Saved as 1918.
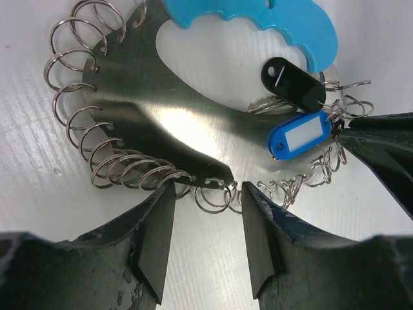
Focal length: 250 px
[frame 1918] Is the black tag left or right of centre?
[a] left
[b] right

[b] right

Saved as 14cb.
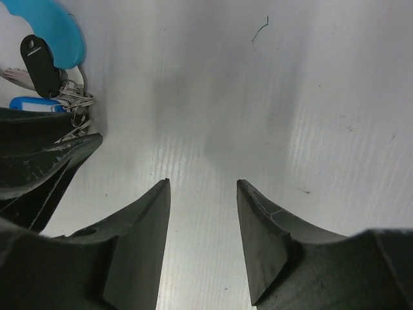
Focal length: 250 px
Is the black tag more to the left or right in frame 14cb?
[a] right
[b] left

[b] left

